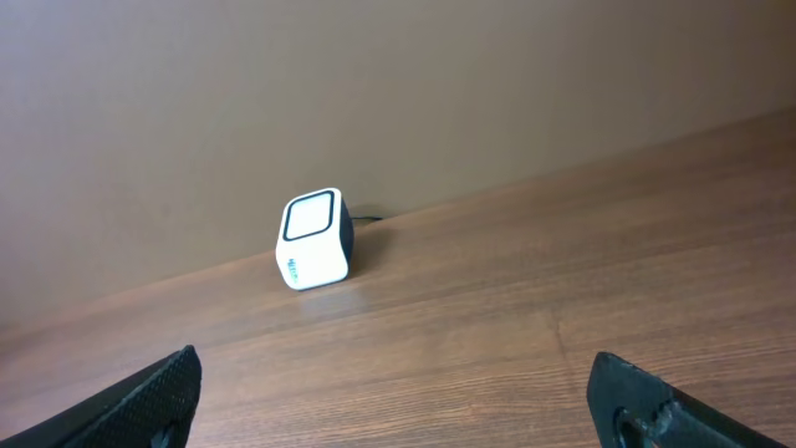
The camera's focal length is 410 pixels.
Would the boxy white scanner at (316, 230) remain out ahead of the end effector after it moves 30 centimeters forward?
yep
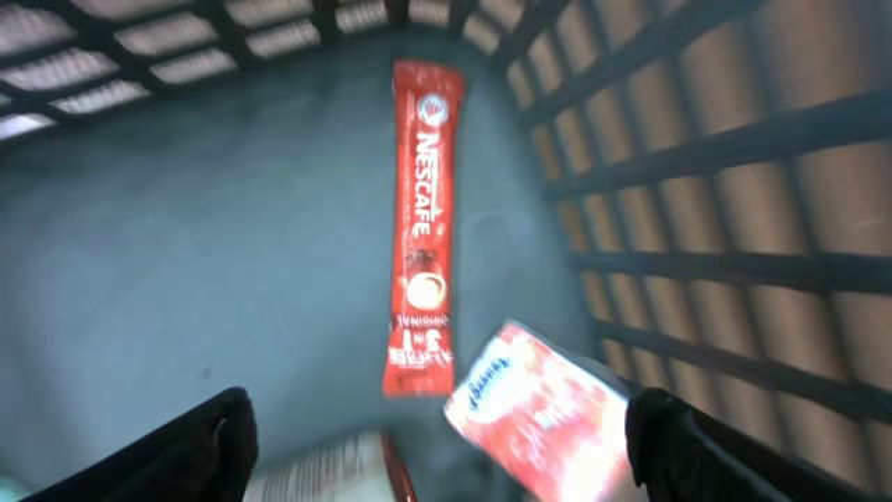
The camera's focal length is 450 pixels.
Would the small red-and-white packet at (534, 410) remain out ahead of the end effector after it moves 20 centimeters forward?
nope
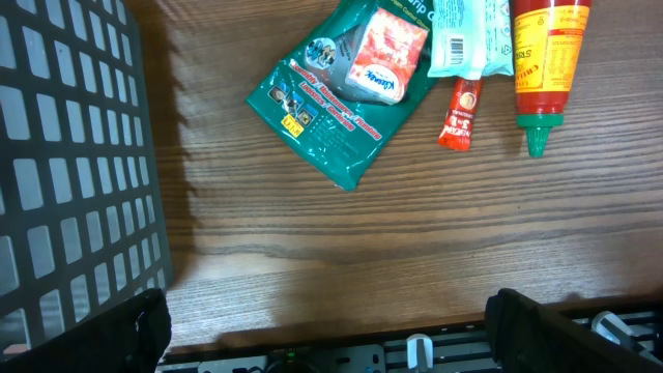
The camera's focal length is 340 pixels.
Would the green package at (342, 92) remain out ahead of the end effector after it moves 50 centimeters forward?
nope
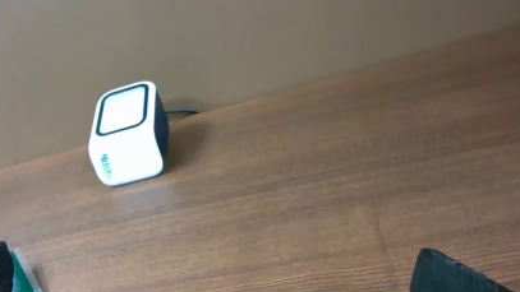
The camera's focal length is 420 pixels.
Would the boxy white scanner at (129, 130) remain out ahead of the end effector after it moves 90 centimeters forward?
nope
